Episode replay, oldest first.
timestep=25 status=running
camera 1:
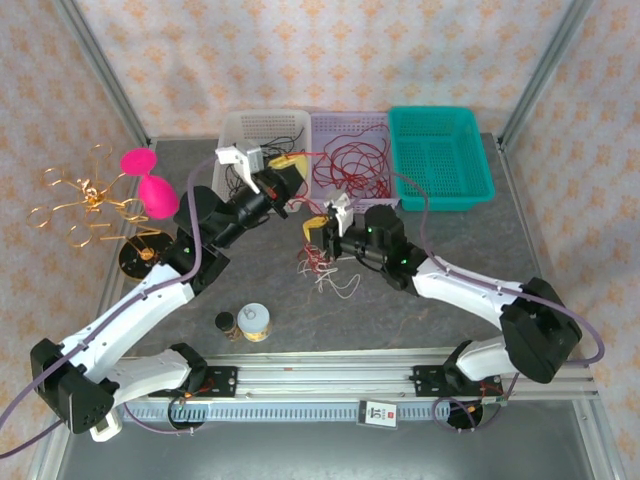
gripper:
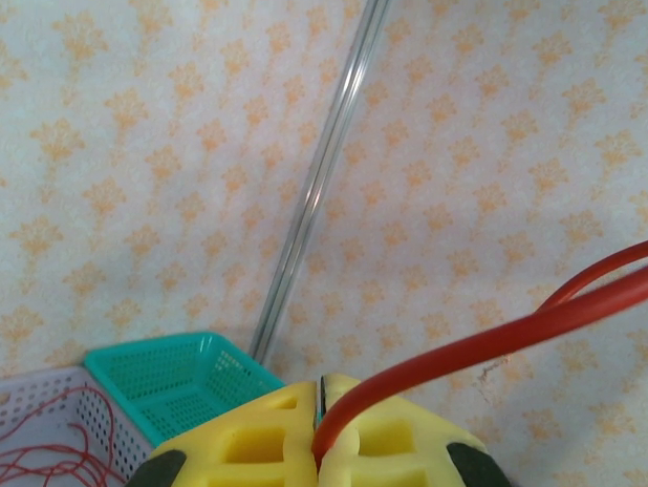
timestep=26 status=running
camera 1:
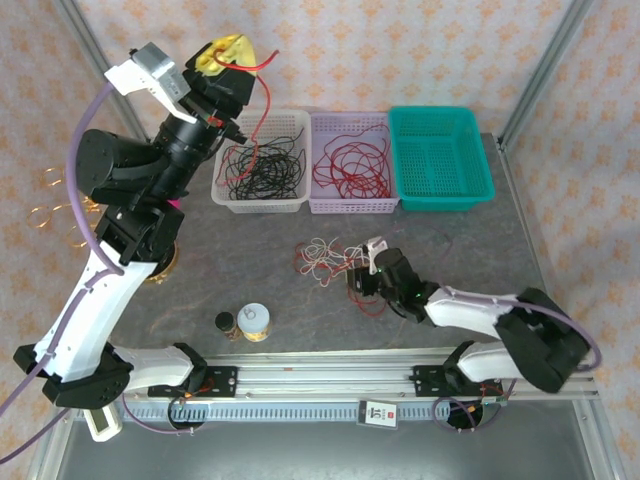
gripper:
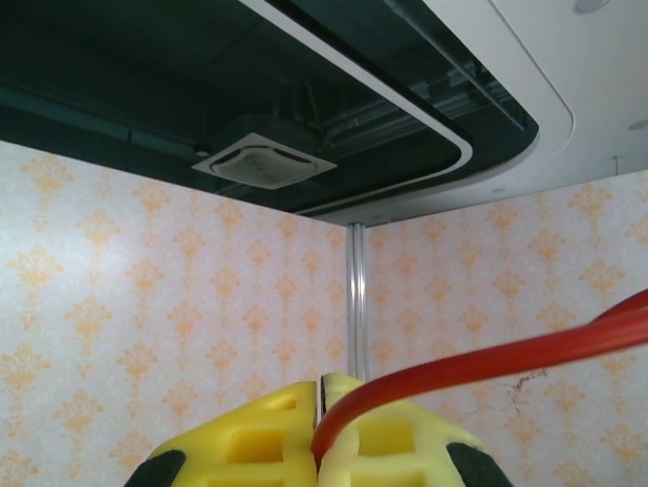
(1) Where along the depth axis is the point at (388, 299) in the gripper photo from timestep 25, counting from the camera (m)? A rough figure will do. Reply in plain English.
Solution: The range from the camera to the point at (388, 299) in the gripper photo from timestep 25 is 0.79 m.
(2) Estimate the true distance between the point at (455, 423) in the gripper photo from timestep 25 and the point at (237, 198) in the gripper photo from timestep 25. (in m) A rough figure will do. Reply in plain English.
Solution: The point at (455, 423) in the gripper photo from timestep 25 and the point at (237, 198) in the gripper photo from timestep 25 sit about 0.55 m from each other.
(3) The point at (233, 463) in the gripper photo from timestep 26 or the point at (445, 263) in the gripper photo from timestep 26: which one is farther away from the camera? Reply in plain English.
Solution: Looking at the point at (233, 463) in the gripper photo from timestep 26 and the point at (445, 263) in the gripper photo from timestep 26, the one further back is the point at (445, 263) in the gripper photo from timestep 26.
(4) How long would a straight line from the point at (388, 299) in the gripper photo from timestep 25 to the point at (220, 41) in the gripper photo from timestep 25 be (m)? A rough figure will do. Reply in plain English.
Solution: The straight-line distance between the point at (388, 299) in the gripper photo from timestep 25 and the point at (220, 41) in the gripper photo from timestep 25 is 0.52 m.
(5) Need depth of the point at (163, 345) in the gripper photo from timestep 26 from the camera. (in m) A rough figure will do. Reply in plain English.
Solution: The camera is separated from the point at (163, 345) in the gripper photo from timestep 26 by 0.63 m.
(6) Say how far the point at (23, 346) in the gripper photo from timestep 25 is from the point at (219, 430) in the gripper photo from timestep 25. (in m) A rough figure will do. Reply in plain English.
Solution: A string stretched from the point at (23, 346) in the gripper photo from timestep 25 to the point at (219, 430) in the gripper photo from timestep 25 would measure 0.62 m.
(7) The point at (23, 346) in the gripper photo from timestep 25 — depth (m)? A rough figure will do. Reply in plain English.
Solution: From where the picture was taken, the point at (23, 346) in the gripper photo from timestep 25 is about 0.55 m away.
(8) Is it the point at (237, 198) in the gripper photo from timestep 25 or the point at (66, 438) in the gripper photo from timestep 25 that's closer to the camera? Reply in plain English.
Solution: Of the point at (237, 198) in the gripper photo from timestep 25 and the point at (66, 438) in the gripper photo from timestep 25, the one in front from the camera's view is the point at (66, 438) in the gripper photo from timestep 25.
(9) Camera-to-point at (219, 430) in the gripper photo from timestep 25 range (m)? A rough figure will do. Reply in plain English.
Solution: The distance from the camera to the point at (219, 430) in the gripper photo from timestep 25 is 0.07 m.
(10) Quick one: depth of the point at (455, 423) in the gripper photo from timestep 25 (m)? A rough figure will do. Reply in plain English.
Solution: The camera sees the point at (455, 423) in the gripper photo from timestep 25 at a depth of 0.71 m.
